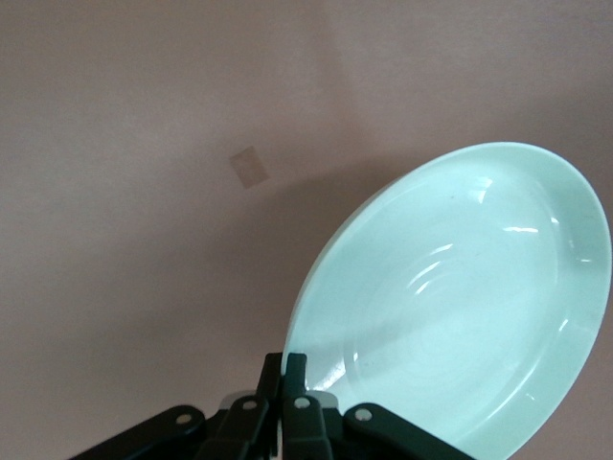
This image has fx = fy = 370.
direct distance the green plate at (x=460, y=297)–the point at (x=437, y=393): 5 centimeters.
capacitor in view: No.
the point at (x=582, y=162) distance to camera: 28 centimeters.
which farther the point at (x=73, y=51) or the point at (x=0, y=335): The point at (x=0, y=335).
